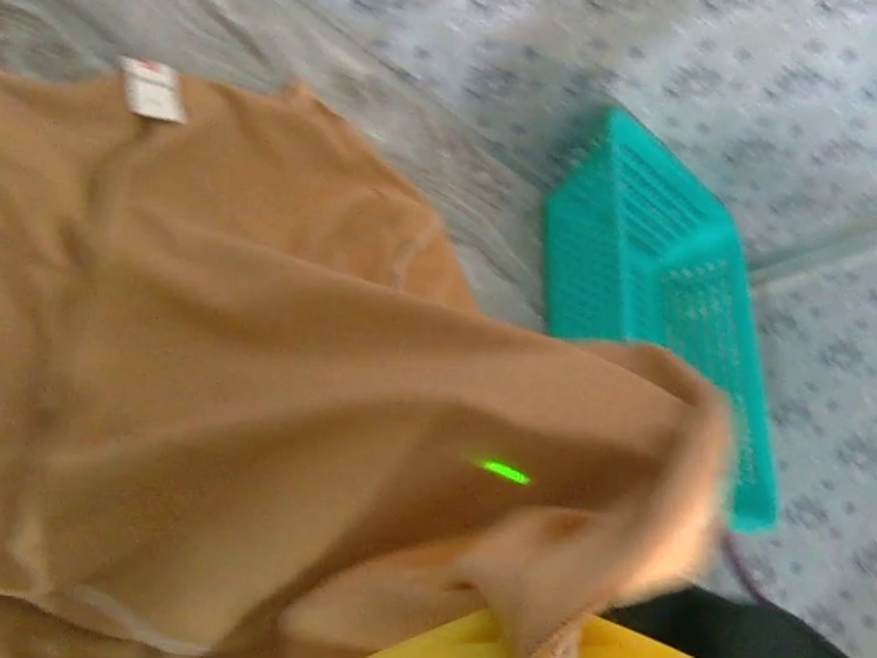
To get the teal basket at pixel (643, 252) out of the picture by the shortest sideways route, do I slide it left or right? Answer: Right.
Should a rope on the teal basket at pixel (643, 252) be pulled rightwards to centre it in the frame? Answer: No.
